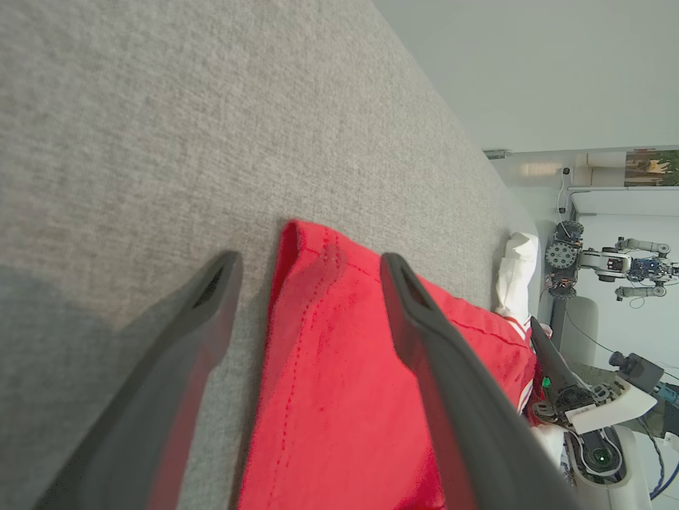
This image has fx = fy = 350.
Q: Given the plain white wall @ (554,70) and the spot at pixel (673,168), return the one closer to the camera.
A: The plain white wall @ (554,70)
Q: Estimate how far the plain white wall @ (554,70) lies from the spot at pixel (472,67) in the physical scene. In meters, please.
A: 0.110 m
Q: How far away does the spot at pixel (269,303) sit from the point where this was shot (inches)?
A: 4.2 in
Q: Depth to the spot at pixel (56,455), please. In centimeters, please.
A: 6.2 cm
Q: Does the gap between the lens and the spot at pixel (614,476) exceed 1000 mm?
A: Nope
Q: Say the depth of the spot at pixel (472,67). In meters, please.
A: 0.539 m
